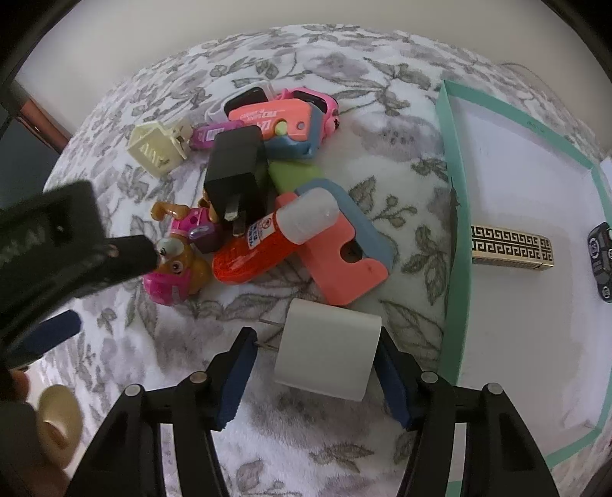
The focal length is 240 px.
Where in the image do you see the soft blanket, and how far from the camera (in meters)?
[345, 452], 0.096 meters

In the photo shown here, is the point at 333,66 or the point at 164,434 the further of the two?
the point at 333,66

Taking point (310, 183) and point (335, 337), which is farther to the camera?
point (310, 183)

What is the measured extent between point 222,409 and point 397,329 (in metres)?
0.096

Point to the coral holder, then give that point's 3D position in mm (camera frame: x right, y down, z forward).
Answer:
(345, 263), at (19, 7, 114)

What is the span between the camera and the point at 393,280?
0.127 m

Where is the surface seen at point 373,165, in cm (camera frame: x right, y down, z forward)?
(4.6, -5.8, 15.3)

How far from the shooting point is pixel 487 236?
0.108 meters

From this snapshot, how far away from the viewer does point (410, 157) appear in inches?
5.97

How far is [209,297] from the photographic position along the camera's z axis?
0.455 ft

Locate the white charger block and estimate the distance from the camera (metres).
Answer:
[327, 348], 0.096 metres

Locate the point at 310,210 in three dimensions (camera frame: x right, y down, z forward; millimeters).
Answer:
(2, -16, 100)

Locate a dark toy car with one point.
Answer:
(602,260)

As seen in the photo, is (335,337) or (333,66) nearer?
(335,337)

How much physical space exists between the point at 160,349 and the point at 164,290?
0.056 meters

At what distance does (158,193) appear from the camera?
17.7cm

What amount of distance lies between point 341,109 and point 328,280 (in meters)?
0.151

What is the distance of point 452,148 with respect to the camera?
129 millimetres

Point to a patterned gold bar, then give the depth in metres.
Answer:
[510,250], 0.103 metres

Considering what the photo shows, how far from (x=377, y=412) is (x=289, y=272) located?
9.6cm

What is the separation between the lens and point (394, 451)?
0.092 metres

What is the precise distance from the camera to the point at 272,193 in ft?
0.488

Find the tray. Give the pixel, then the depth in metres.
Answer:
(456, 213), 0.117 metres
